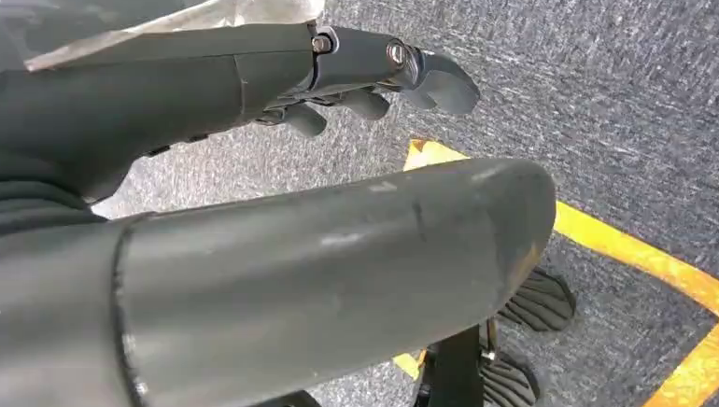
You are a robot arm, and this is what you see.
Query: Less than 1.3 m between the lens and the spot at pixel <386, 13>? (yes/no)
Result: yes
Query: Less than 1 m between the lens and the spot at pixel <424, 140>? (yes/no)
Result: yes
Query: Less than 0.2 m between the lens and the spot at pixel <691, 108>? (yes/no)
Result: no
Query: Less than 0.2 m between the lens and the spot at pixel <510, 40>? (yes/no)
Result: no
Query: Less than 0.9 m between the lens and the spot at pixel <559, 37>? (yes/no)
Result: yes
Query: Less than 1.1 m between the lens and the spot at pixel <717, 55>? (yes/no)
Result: yes
